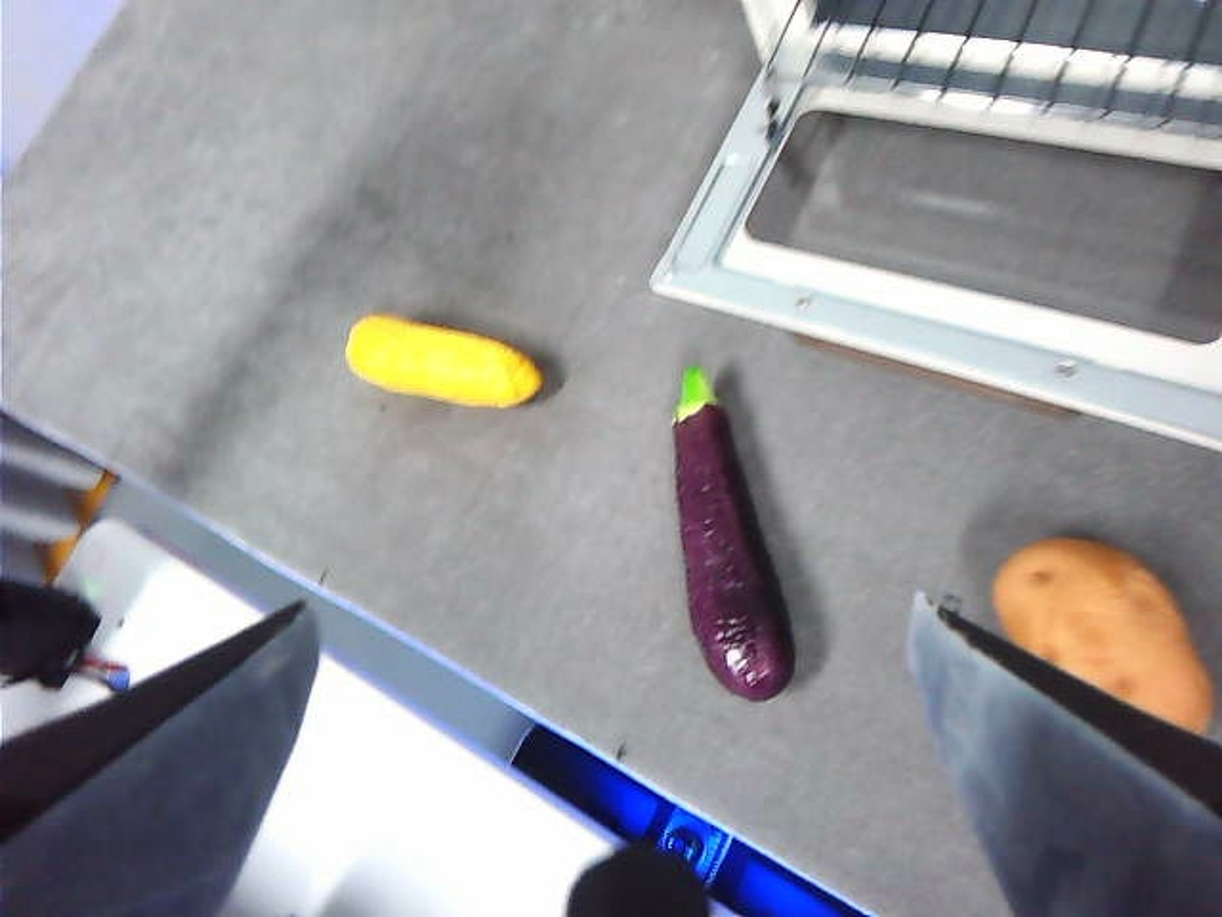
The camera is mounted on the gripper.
Which side of the frame, right or left, would you cut away to lose the eggplant while keeping the brown potato? left
Working right-to-left across the frame, which of the brown potato and the eggplant gets handled last, the brown potato or the eggplant? the eggplant
